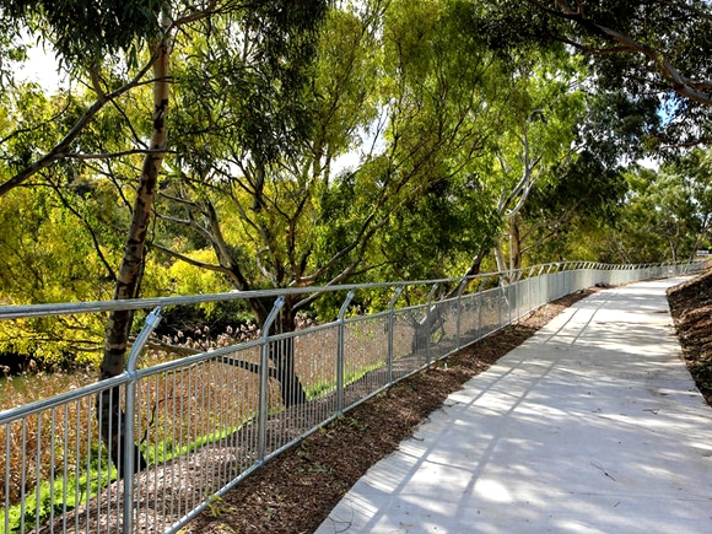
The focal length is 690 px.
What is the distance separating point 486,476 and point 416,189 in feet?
26.1

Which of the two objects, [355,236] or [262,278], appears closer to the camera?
[355,236]

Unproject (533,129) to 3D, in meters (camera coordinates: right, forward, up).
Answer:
(4.72, 18.15, 3.67)

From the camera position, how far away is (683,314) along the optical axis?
1707 cm

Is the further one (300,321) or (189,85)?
(300,321)

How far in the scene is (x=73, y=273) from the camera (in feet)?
40.3

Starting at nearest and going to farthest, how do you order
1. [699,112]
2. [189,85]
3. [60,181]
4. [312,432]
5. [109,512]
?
[109,512], [312,432], [189,85], [60,181], [699,112]

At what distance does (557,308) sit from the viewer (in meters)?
20.2

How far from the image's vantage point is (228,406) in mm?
4757

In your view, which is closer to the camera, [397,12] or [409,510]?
[409,510]

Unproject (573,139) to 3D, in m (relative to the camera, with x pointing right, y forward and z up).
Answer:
(6.61, 20.69, 3.88)

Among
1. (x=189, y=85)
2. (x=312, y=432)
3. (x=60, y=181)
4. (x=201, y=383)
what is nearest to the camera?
(x=201, y=383)

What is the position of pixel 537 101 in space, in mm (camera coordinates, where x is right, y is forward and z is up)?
(4448, 16716, 4078)

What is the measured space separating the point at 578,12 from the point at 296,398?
886 centimetres

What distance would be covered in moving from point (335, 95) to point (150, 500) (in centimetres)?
836

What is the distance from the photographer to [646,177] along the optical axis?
43.7 metres

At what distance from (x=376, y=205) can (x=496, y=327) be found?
3517 millimetres

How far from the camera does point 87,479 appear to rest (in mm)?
3312

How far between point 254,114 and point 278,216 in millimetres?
5235

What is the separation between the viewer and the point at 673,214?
176ft

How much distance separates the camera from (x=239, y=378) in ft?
15.9

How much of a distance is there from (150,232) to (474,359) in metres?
6.91

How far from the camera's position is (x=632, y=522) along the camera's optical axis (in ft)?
14.4
